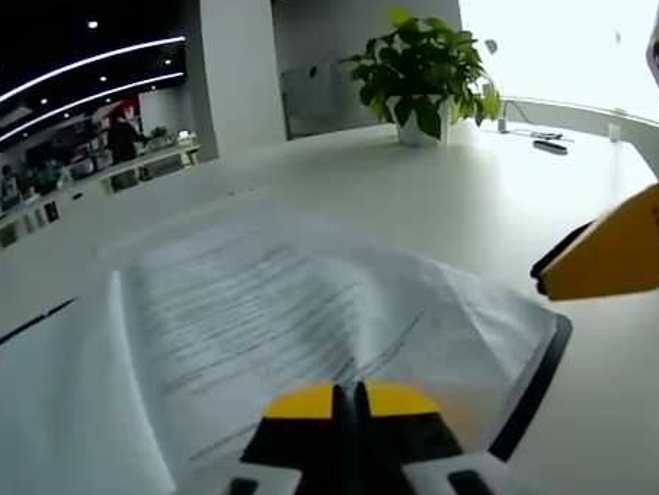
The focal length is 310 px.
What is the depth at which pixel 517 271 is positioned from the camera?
0.193 meters

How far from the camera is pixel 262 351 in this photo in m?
0.145

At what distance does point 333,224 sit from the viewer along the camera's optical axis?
30.8cm

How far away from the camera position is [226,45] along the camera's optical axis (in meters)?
2.225

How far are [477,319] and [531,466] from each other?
7.5 cm

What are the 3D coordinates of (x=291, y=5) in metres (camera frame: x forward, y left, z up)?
(3.010, 0.534, 3.099)

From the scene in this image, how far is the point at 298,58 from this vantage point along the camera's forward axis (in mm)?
3246

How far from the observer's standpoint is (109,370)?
0.440 ft

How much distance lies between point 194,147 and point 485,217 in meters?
2.330

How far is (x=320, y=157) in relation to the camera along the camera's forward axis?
2.214 ft

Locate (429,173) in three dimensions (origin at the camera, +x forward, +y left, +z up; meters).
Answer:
(0.450, -0.155, 0.115)

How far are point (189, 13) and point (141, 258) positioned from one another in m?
3.193

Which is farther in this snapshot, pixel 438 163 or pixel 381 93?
pixel 381 93

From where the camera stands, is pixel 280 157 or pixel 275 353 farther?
pixel 280 157

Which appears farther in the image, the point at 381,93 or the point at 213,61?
the point at 213,61

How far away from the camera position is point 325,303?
17.6cm

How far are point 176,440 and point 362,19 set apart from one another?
3296mm
